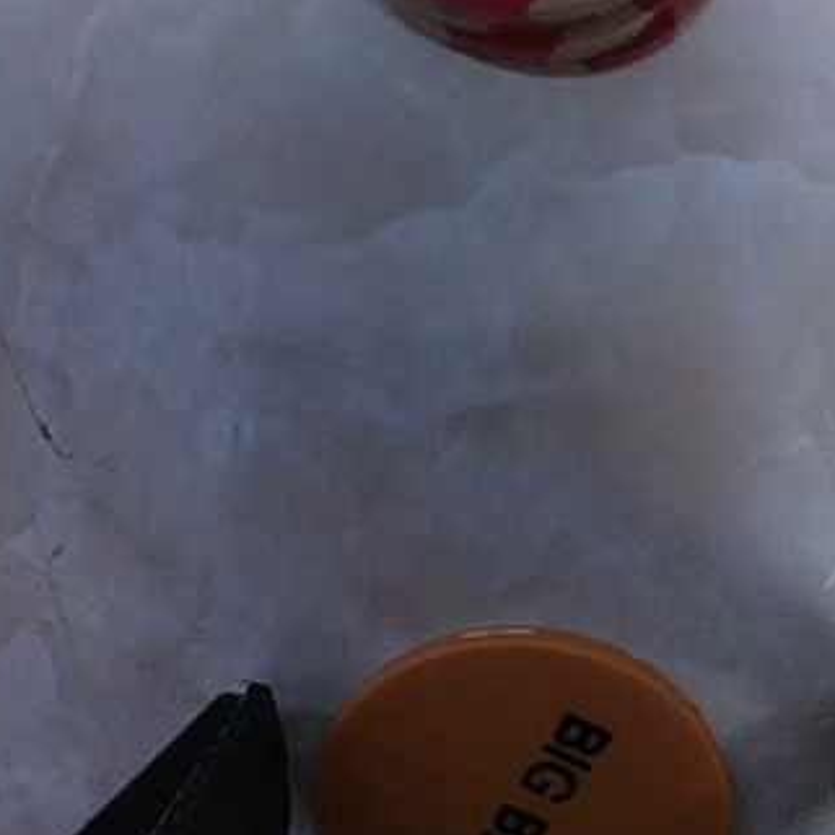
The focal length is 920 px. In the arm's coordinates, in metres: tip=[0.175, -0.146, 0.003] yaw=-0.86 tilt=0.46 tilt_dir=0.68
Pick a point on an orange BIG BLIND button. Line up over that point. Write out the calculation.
Orange BIG BLIND button: at (512, 766)
Where the gripper would land: (563, 740)
Gap right in the image ≈ -0.006 m
Gap up in the image ≈ -0.002 m
Image right, in the arm's axes = (cos(yaw), sin(yaw)) = (cos(-0.86), sin(-0.86)) = (0.652, -0.758)
Image up, in the arm's axes = (-sin(yaw), cos(yaw)) = (0.758, 0.652)
Move = gap right * image right + gap up * image up = -0.006 * (0.652, -0.758) + (-0.002) * (0.758, 0.652) = (-0.005, 0.003) m
Target = tip + move = (0.175, -0.146) + (-0.005, 0.003) = (0.170, -0.143) m
Distance to move = sqrt((-0.005)^2 + 0.003^2) = 0.006 m
Lined up to begin with (within 0.02 m)? 0.006 < 0.02, so yes
